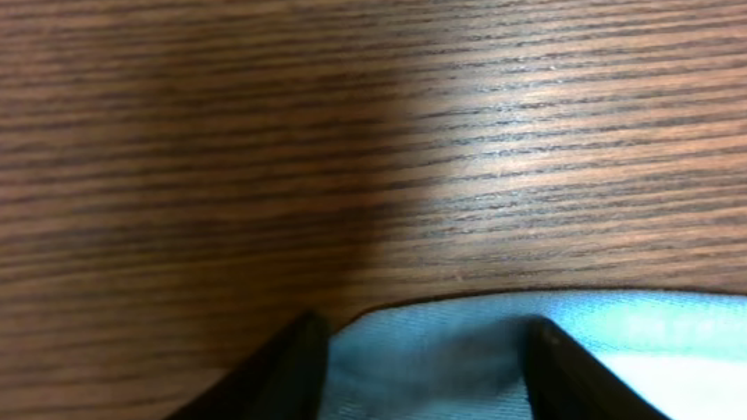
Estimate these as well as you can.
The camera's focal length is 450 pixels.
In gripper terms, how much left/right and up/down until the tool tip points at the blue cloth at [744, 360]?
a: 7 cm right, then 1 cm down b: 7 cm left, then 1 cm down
a: 7 cm right, then 1 cm down
